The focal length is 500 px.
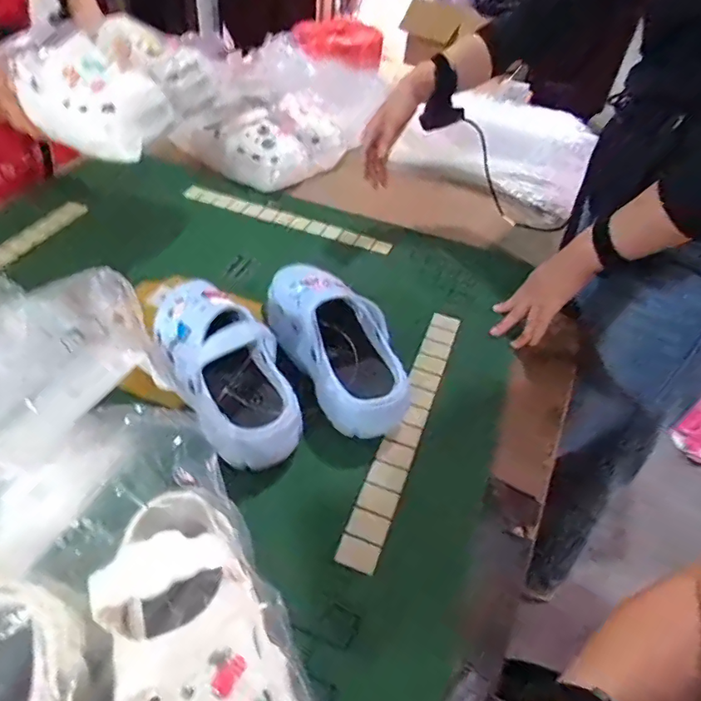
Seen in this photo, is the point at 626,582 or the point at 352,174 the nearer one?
the point at 352,174

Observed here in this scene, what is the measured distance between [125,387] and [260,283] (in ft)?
0.941

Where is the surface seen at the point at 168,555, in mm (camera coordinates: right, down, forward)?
(-126, 141, 344)

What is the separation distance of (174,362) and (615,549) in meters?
1.113

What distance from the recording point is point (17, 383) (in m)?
0.563

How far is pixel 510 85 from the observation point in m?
1.237

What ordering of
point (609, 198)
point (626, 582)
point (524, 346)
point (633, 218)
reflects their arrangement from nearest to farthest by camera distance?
point (633, 218), point (524, 346), point (609, 198), point (626, 582)

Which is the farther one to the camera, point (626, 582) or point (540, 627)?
point (626, 582)

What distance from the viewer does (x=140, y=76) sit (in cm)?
64.5

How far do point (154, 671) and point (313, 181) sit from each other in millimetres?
899

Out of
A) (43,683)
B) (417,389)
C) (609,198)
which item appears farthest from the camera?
(609,198)

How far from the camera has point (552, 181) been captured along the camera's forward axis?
99.8 cm

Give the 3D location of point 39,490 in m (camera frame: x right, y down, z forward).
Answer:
(-0.309, 0.138, 0.492)

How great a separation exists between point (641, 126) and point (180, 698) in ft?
2.545

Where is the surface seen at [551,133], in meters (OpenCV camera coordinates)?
(0.457, -0.494, 1.145)

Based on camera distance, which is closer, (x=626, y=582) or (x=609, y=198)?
(x=609, y=198)

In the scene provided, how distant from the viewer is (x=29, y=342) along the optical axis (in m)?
0.617

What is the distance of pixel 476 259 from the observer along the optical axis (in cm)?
85.9

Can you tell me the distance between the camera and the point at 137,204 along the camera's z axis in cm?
91.6

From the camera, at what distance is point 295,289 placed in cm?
61.4

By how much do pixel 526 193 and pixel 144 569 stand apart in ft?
3.162

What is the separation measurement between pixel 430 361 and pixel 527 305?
0.547ft

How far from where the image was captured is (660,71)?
2.118ft
